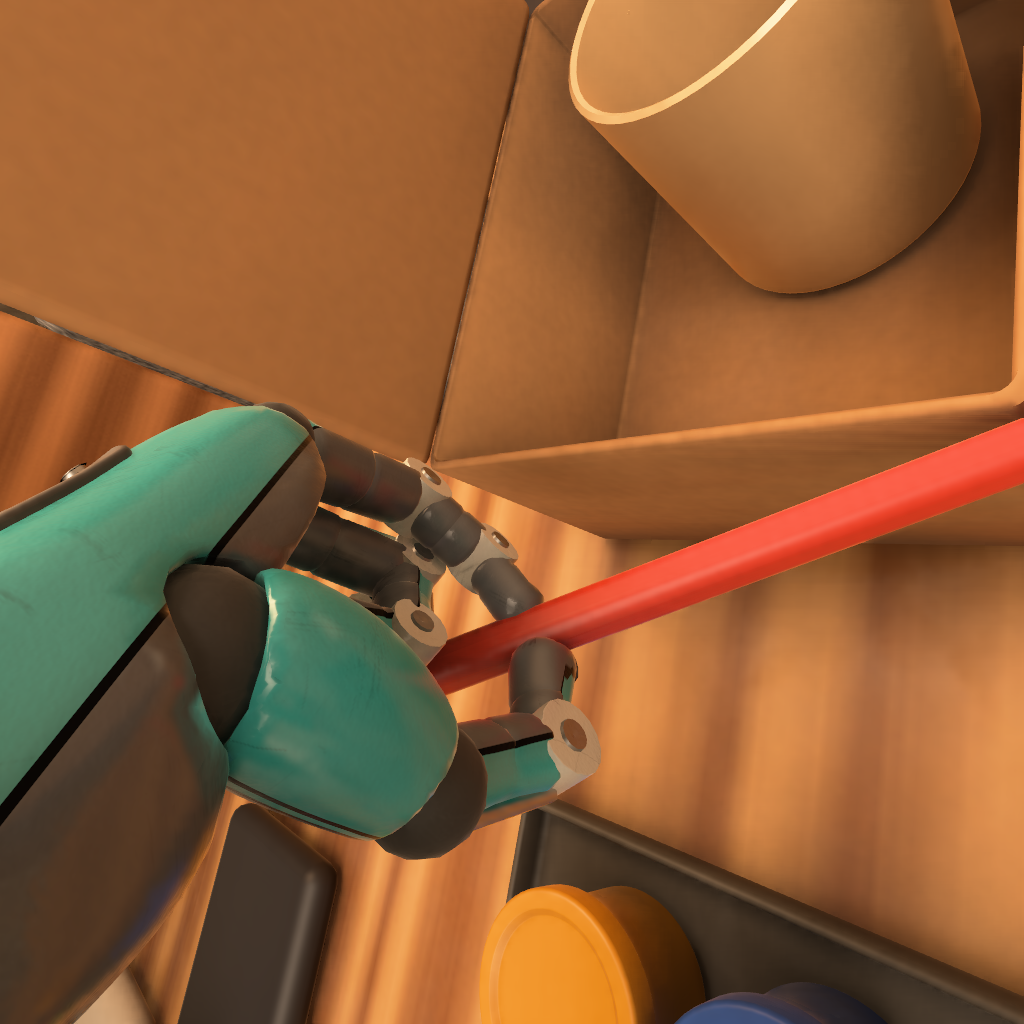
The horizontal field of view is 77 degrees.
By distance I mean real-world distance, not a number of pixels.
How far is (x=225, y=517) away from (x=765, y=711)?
0.589 ft

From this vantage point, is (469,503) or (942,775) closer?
(942,775)

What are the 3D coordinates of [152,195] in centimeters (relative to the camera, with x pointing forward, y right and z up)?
(14.6, -8.3, 7.3)

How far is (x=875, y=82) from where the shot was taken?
152 mm

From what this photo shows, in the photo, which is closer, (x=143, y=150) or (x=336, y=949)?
(x=143, y=150)

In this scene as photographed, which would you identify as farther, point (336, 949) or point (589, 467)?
point (336, 949)

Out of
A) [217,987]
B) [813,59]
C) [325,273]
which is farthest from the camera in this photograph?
[217,987]

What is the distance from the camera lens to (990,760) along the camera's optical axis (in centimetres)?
15.4

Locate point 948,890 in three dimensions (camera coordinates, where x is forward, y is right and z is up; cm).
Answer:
(15.3, 10.5, -9.1)

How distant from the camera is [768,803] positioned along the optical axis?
187mm

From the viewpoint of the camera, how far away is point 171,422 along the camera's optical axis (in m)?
0.416

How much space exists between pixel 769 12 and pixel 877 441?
17.5cm

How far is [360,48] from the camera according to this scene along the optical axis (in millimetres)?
184

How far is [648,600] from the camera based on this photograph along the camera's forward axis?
9.9 centimetres

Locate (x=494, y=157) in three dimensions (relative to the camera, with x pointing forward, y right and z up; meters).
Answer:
(0.220, -0.006, 0.122)

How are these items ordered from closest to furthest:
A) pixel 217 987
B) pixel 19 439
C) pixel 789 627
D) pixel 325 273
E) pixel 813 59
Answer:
pixel 813 59 → pixel 325 273 → pixel 789 627 → pixel 217 987 → pixel 19 439

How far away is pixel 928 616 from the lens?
0.562 ft

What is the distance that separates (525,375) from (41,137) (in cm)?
14.3

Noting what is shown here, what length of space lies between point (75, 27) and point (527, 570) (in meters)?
0.222

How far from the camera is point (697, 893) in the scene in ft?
0.627

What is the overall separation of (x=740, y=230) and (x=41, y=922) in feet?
0.697

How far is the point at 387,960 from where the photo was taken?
0.281m

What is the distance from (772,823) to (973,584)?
8.6 centimetres
